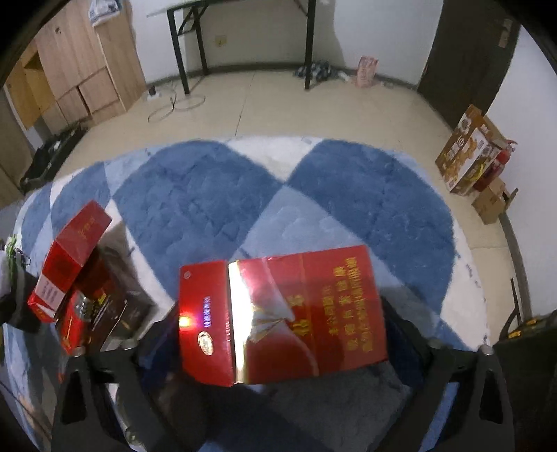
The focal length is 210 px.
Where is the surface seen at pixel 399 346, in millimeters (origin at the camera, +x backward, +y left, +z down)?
(-70, -47, 44)

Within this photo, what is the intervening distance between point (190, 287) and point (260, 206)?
0.104 meters

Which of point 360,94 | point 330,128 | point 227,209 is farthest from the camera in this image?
point 360,94

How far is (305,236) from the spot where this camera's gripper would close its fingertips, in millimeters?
54

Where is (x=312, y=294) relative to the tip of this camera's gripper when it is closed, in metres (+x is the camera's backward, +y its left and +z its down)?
(0.045, -0.011, -0.014)

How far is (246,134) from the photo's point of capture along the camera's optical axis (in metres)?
0.931

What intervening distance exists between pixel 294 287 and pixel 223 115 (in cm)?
117.7

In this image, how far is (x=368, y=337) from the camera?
0.245 feet

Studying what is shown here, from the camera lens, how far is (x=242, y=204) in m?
0.179

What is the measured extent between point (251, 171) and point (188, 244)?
8.6cm

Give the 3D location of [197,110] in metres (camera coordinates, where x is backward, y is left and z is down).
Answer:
(-1.044, 0.483, -0.725)

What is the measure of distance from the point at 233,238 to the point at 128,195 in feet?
0.443

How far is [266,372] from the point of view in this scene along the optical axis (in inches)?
2.78

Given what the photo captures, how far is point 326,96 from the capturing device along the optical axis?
1.136m

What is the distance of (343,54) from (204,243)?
1848 millimetres

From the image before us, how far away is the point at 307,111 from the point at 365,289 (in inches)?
46.66

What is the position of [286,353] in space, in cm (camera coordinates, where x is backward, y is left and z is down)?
(-7.4, -0.2, 4.4)

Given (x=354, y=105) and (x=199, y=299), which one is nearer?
(x=199, y=299)

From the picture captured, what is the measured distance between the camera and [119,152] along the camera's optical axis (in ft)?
2.994

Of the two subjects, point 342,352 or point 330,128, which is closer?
point 342,352

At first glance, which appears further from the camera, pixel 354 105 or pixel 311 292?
pixel 354 105

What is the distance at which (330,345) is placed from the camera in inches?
2.94

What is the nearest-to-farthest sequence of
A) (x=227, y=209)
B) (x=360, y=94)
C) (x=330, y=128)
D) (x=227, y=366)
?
(x=227, y=366) → (x=227, y=209) → (x=330, y=128) → (x=360, y=94)

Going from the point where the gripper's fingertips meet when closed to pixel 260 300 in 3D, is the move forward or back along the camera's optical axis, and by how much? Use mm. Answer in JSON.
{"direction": "back", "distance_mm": 45}

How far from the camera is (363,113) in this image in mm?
1071

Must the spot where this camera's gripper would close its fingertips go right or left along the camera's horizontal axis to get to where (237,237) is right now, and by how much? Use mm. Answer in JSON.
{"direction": "left", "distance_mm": 35}

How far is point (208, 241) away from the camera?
16.5 centimetres
